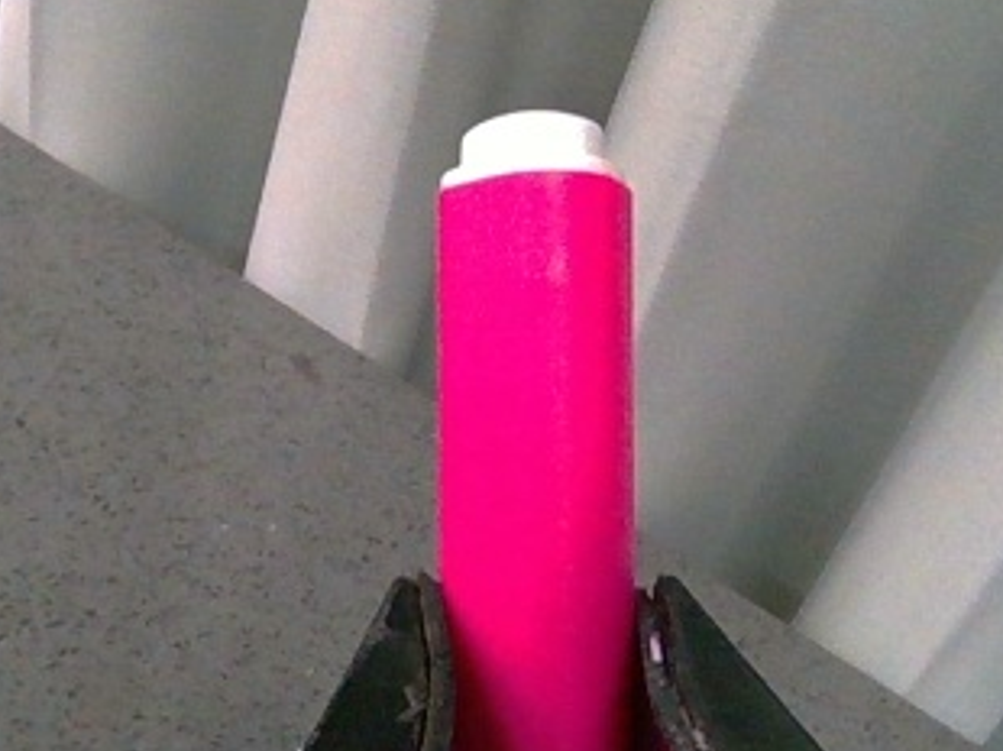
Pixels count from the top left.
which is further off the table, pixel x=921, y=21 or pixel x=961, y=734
Pixel x=921, y=21
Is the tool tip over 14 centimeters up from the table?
Yes
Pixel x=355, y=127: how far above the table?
~8.3 centimeters
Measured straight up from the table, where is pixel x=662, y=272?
~9.1 centimeters
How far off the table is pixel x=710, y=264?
~9.7 centimeters
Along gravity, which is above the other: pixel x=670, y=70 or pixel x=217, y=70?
Pixel x=670, y=70
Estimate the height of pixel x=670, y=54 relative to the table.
~15.4 centimeters
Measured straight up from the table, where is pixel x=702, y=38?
~16.3 centimeters
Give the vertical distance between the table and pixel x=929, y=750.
~0.0 centimeters
